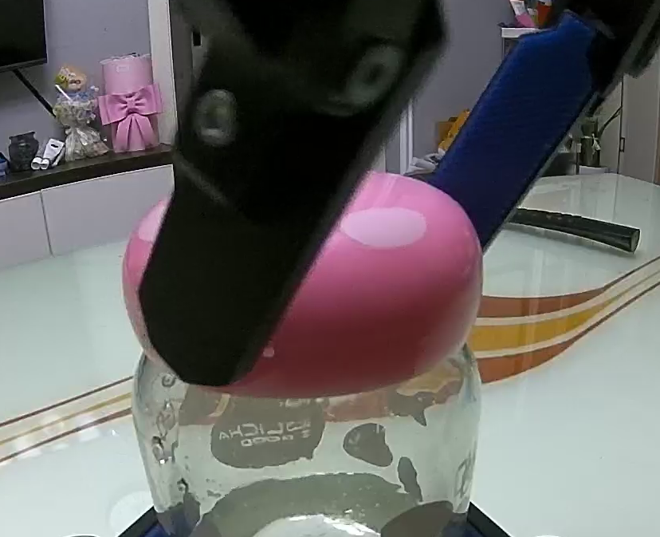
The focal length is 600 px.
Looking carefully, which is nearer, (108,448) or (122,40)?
(108,448)

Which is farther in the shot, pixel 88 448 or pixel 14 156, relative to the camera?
pixel 14 156

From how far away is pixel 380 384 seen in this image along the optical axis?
7.8cm

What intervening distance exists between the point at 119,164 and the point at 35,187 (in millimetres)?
241

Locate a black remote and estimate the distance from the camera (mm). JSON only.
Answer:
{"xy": [583, 227], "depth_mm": 543}

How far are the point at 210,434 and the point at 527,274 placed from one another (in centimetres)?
42.1

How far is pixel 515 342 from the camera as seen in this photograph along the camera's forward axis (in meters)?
0.350

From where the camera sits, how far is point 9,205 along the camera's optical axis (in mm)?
1437

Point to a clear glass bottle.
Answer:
(311, 462)

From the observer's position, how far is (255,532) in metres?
0.088

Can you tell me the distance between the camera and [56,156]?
1661 mm

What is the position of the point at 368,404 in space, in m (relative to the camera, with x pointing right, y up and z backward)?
(0.005, -0.019, -0.082)

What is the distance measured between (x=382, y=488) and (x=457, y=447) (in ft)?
0.051

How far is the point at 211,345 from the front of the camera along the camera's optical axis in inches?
2.55

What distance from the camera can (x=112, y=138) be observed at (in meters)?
1.737

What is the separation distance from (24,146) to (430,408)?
187.8cm

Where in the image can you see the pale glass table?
(630,462)

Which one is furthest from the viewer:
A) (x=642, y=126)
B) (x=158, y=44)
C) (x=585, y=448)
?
(x=642, y=126)

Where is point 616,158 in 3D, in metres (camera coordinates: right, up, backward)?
(1.790, 0.756, -3.424)

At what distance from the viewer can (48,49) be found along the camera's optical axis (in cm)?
167.8
